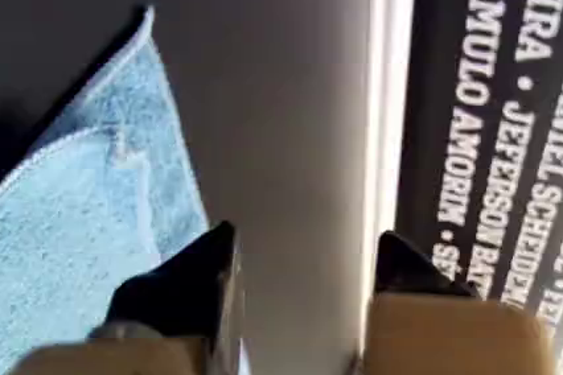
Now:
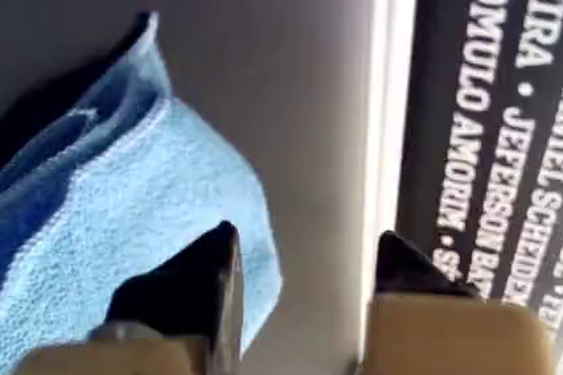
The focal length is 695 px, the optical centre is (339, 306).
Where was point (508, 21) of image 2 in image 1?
[506, 15]
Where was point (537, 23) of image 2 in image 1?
[536, 16]
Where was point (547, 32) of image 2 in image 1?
[546, 25]
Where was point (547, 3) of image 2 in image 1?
out of view
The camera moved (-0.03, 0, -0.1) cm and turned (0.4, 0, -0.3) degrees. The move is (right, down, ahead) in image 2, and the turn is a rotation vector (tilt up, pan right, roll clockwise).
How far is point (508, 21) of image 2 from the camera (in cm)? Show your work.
Match in image 1: (506, 15)
Lens distortion: small
With the camera's turn undone = (506, 15) rotated by (-0.4, 0, 0.3) degrees = (507, 22)
Parallax in x = 507 − 508 = -1 px, too small to triangulate
Depth ≈ 54.2 cm
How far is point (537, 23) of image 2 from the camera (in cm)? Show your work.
Match in image 1: (536, 16)
Lens distortion: small
With the camera's turn undone = (536, 16) rotated by (-0.4, 0, 0.3) degrees = (537, 23)
Parallax in x = 537 − 537 = 0 px, too small to triangulate
Depth ≈ 53.6 cm
